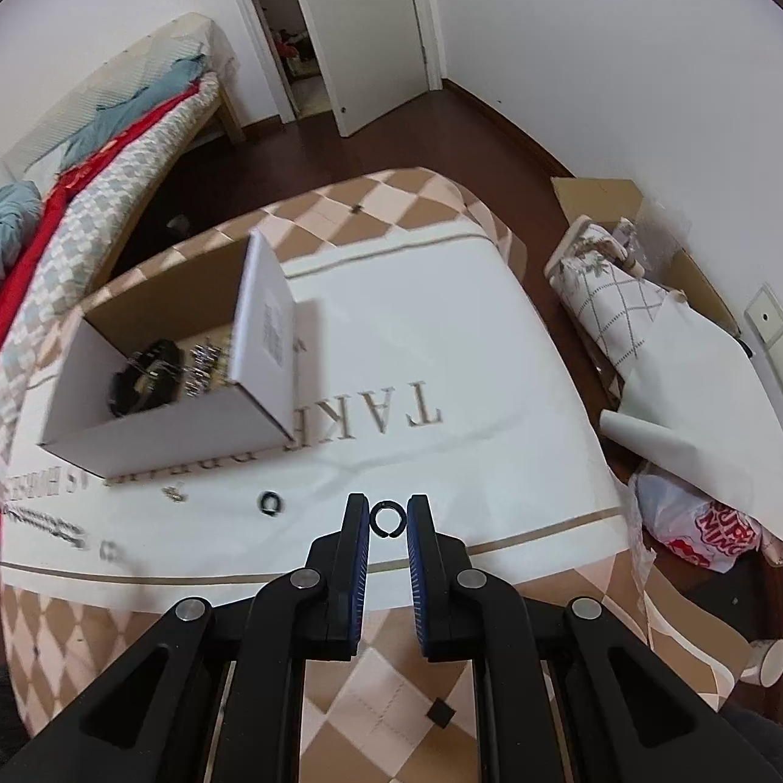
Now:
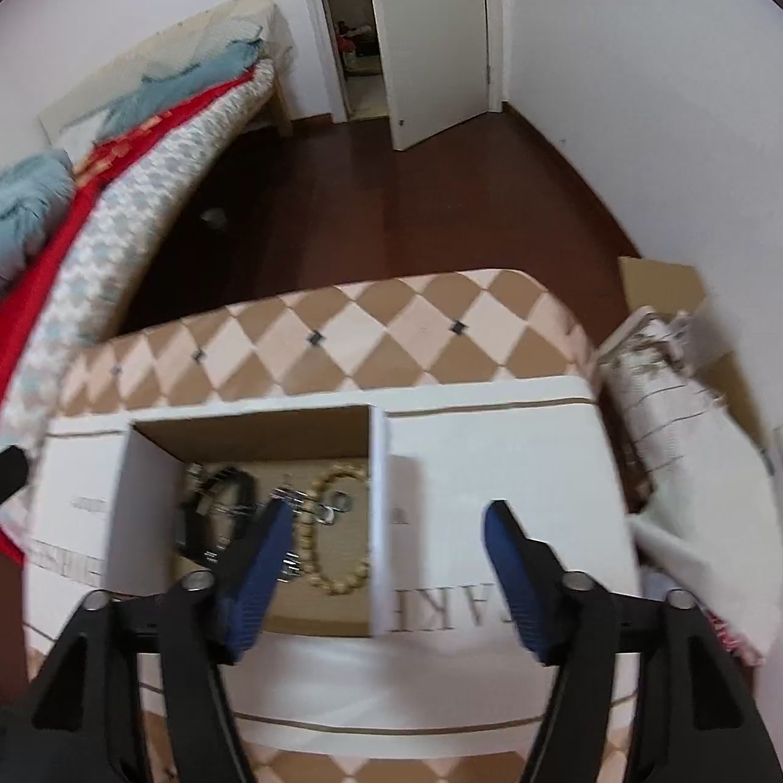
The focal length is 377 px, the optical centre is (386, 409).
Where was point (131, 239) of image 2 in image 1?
[97, 233]
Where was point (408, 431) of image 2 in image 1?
[308, 284]
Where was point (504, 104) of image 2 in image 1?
[443, 81]
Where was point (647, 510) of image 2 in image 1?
[621, 405]
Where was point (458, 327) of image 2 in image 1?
[356, 208]
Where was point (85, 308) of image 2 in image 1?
[58, 290]
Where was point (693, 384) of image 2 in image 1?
[647, 282]
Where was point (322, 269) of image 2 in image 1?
hidden
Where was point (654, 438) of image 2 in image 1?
[613, 331]
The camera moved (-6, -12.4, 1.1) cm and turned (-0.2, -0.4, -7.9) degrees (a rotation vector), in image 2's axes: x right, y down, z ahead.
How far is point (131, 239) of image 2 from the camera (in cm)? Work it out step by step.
In image 1: (97, 233)
Lens distortion: too large to triangulate
Estimated depth ~ 52.2 cm
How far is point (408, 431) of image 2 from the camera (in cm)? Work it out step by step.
In image 1: (308, 284)
Lens distortion: too large to triangulate
Estimated depth ~ 27.1 cm
